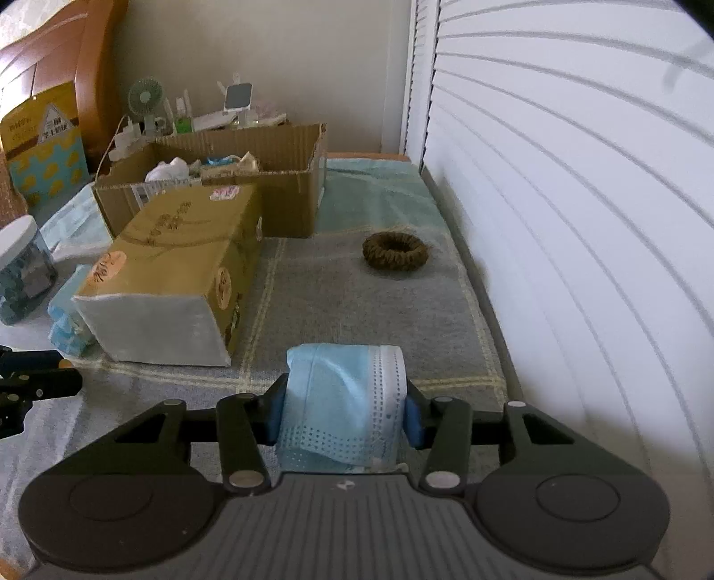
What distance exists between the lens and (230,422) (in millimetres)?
78

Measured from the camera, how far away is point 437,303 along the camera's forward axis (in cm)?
21.8

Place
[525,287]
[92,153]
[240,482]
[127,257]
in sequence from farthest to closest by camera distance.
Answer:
[92,153], [525,287], [127,257], [240,482]

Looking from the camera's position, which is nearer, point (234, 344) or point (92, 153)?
point (234, 344)

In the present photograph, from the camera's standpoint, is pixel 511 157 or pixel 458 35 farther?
pixel 458 35

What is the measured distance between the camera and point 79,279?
19.1cm

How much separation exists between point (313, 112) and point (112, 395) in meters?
0.921

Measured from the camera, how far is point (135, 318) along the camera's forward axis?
0.508 feet

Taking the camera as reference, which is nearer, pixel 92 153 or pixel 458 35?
pixel 458 35

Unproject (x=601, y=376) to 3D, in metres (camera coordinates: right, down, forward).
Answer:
(0.112, 0.030, 0.112)

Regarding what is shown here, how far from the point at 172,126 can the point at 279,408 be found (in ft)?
3.281

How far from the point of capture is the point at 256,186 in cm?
23.5

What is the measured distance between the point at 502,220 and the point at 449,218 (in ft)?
0.419

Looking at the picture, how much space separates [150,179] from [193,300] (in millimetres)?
211

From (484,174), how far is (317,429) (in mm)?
244

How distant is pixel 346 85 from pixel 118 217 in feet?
2.560

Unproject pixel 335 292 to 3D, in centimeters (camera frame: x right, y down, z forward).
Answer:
(-0.7, -1.0, 22.5)

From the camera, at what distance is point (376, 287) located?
0.739 feet

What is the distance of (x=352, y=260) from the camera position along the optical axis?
247mm

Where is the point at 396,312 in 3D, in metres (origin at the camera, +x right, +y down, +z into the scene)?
(0.032, 0.004, 0.211)

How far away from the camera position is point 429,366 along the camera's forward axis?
7.32 inches

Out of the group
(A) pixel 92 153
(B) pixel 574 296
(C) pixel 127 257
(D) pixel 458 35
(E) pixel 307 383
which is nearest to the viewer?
(E) pixel 307 383

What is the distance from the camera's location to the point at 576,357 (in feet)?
0.432
